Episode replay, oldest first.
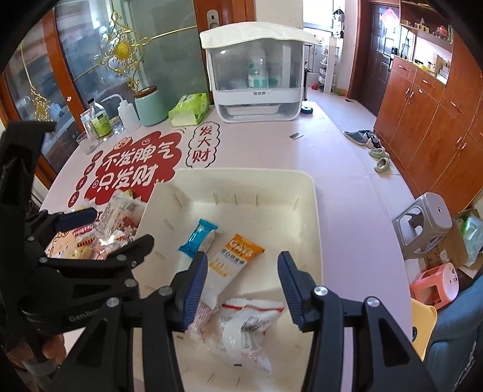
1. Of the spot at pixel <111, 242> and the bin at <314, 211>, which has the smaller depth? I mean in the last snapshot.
The bin at <314, 211>
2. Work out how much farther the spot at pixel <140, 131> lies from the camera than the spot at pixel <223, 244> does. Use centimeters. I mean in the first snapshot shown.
Roughly 26.9 cm
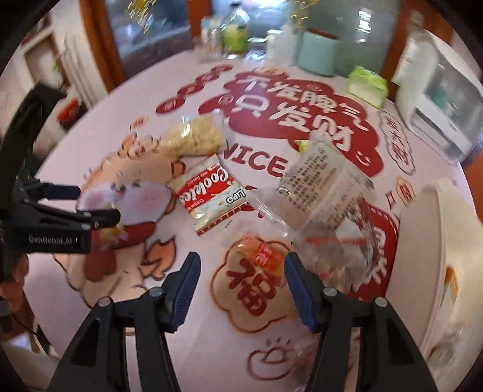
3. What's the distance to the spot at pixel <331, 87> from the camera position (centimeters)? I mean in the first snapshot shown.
Roughly 233.9 cm
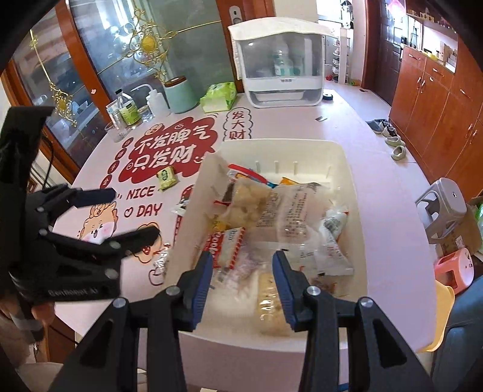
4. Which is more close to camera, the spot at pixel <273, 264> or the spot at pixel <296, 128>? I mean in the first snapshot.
The spot at pixel <273, 264>
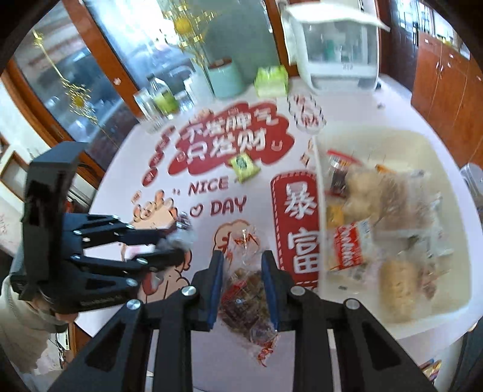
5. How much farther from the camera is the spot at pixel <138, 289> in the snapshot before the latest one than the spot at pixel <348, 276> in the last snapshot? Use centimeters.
9.0 cm
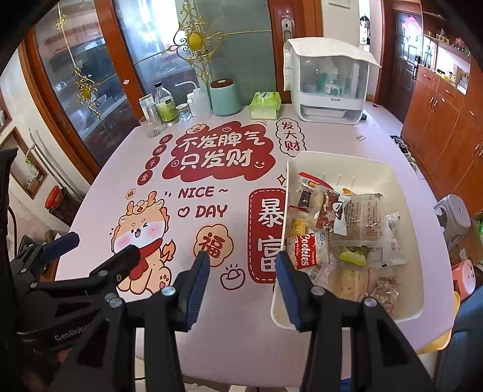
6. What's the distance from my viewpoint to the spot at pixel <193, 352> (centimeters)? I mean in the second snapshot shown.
Roughly 12.6 cm
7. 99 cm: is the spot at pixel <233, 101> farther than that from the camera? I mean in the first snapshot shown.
No
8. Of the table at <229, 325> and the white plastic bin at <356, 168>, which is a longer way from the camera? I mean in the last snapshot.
The white plastic bin
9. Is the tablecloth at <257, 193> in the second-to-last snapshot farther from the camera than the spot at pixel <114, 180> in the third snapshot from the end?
No
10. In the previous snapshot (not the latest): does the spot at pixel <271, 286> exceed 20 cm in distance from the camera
No
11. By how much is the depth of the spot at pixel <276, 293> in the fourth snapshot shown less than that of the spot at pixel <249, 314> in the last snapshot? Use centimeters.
18.9 cm
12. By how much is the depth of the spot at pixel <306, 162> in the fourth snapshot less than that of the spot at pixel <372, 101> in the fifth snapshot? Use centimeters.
187.3 cm
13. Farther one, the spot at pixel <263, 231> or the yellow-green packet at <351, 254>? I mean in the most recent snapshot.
The spot at pixel <263, 231>
